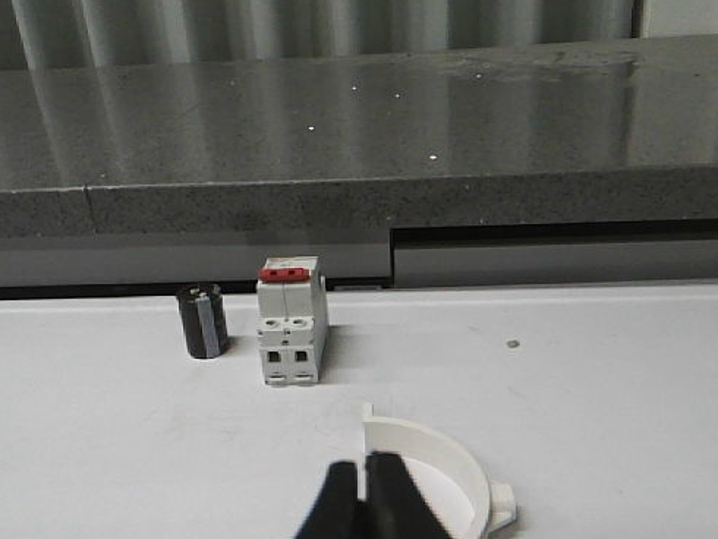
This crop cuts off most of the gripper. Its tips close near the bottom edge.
Question: What's the straight-line gap from fingertip to the black cylinder at 201,300 in centimetres? A rough figure will do.
Answer: It's 39 cm.

